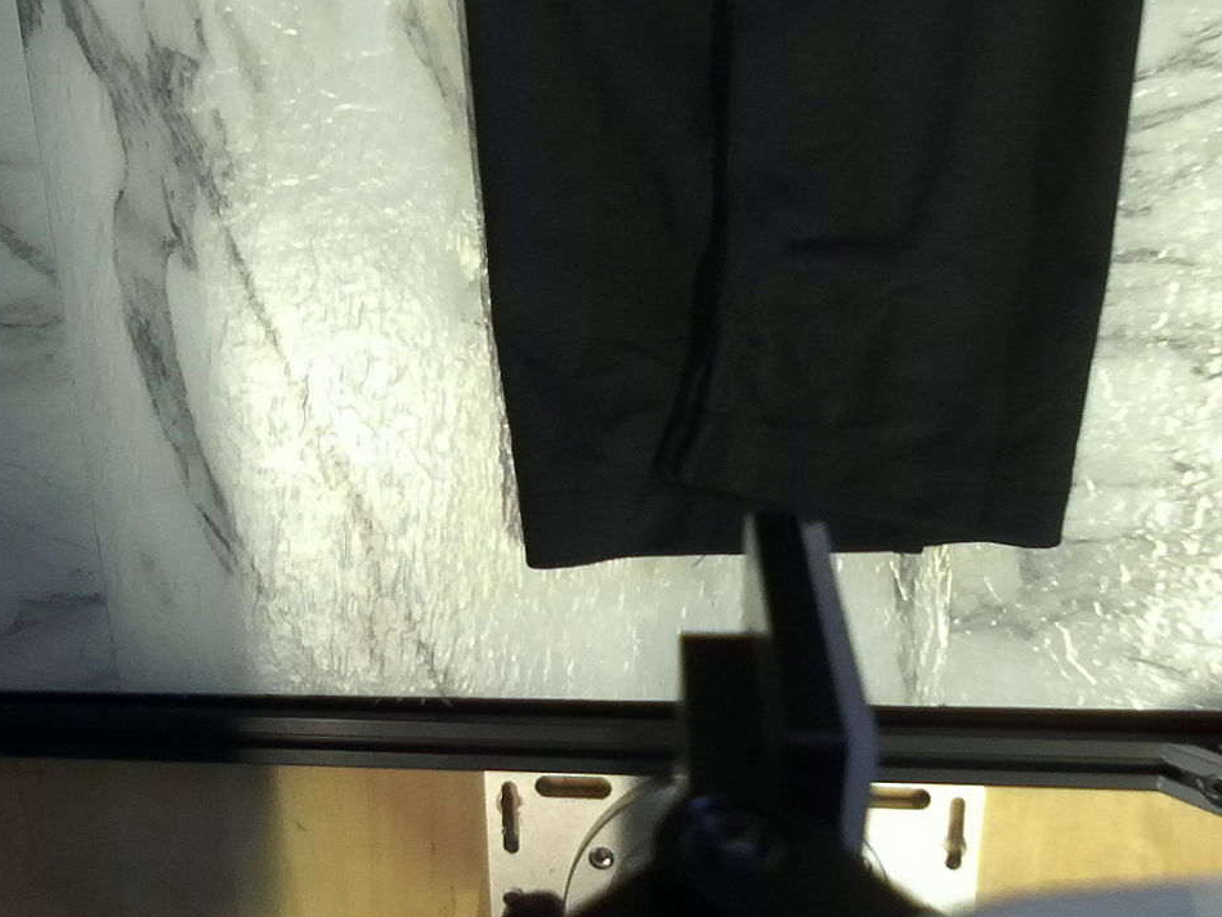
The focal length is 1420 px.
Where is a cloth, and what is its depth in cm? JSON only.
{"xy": [808, 36], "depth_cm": 43.3}
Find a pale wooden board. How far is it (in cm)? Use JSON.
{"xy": [198, 900], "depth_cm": 57.4}
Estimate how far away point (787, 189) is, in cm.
44.8
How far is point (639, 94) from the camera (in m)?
0.443
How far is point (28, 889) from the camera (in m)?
0.578
